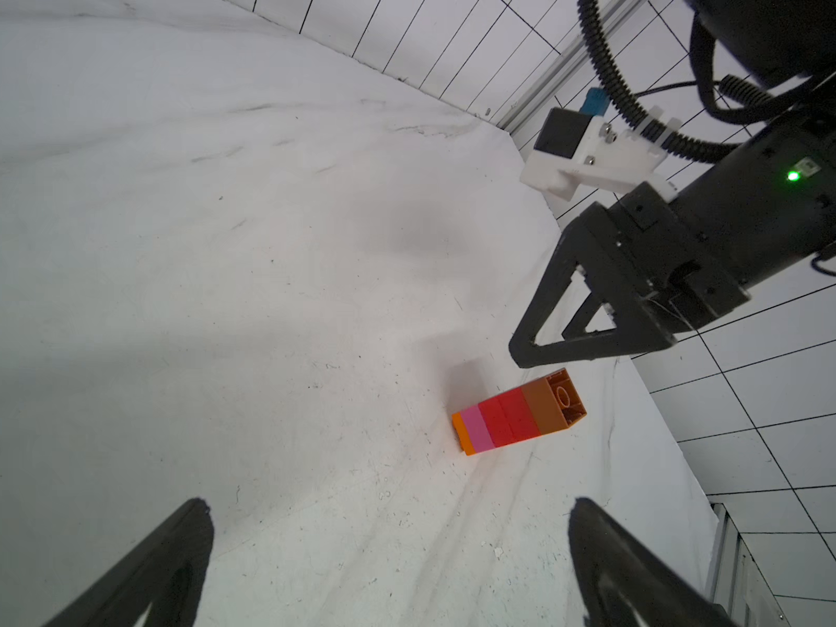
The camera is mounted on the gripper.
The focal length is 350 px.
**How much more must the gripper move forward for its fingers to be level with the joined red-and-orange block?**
approx. 4.5in

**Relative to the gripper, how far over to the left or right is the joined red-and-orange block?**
right 3.8in

